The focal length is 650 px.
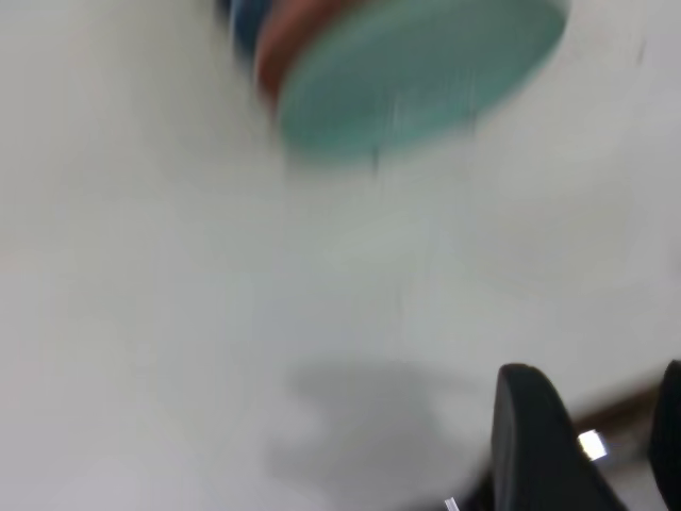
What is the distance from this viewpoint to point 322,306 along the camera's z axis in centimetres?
51.4

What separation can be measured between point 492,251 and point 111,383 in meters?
0.316

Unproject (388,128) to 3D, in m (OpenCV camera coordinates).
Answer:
(0.031, -0.102, 0.491)

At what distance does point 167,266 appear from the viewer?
52.6cm

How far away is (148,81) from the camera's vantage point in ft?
1.802

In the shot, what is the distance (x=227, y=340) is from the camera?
51.5cm

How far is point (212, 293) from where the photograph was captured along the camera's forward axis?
0.521 metres

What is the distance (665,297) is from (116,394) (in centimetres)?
42.9

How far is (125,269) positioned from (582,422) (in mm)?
374

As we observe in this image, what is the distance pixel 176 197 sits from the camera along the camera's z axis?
21.01 inches

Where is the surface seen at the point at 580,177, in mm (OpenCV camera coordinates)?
(182, -68, 514)

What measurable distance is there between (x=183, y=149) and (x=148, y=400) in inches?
8.04

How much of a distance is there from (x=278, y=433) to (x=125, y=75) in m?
0.322

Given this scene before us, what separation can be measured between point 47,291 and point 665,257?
0.485m

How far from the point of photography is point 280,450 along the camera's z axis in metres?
0.502

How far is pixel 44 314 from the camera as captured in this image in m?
0.527

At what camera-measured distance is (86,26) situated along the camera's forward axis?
55.9 cm

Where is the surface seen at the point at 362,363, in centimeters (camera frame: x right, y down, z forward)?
(1.1, 7.8, 50.6)
